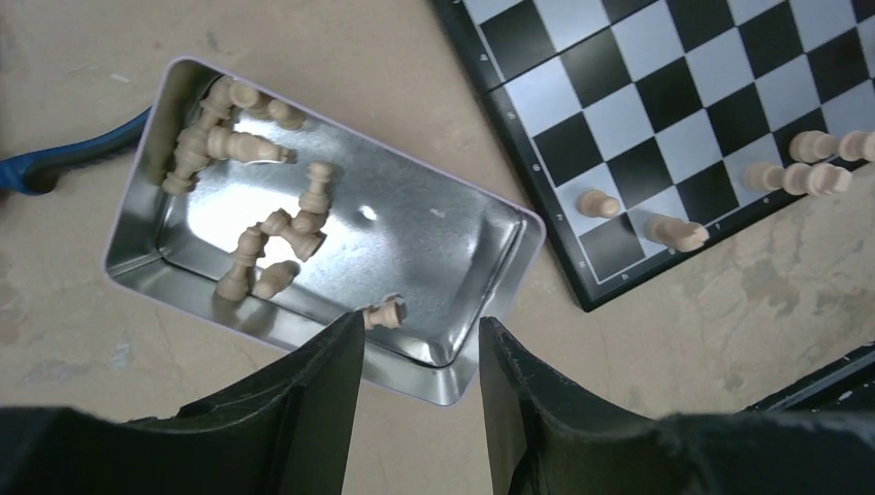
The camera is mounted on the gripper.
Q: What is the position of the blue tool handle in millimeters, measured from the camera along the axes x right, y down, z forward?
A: (-211, -40, 225)
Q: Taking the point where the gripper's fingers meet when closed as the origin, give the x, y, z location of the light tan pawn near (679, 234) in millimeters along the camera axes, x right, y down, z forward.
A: (131, -32, 83)
